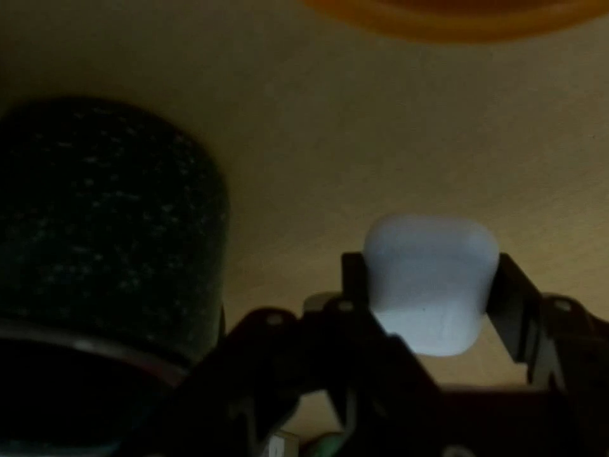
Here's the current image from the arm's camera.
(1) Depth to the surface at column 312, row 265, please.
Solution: around 240 mm
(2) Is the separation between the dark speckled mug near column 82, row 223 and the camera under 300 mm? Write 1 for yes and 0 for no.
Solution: 1
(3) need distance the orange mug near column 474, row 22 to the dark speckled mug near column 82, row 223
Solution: around 107 mm
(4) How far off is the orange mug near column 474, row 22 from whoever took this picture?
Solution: around 56 mm
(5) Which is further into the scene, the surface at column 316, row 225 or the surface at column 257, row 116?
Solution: the surface at column 316, row 225
